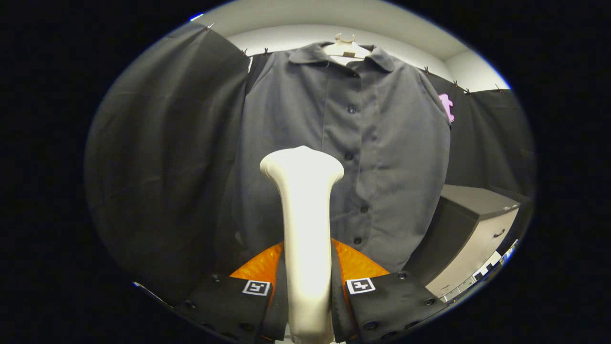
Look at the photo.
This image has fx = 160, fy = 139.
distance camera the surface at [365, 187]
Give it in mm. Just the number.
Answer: 277
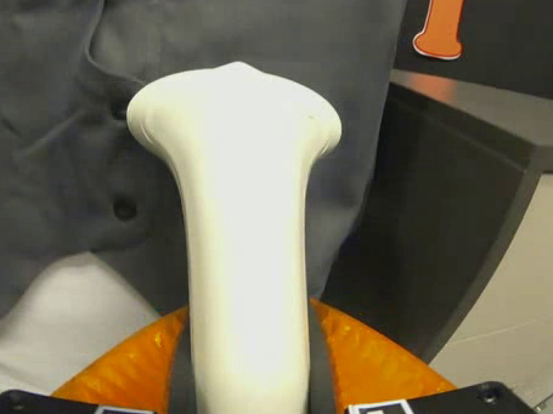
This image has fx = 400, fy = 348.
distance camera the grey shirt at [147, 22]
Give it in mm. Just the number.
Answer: 223
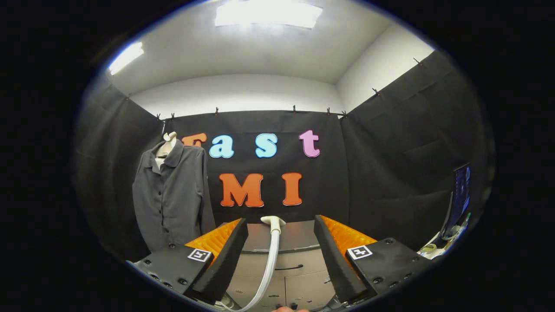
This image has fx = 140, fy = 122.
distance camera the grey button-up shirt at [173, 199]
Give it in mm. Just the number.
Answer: 474
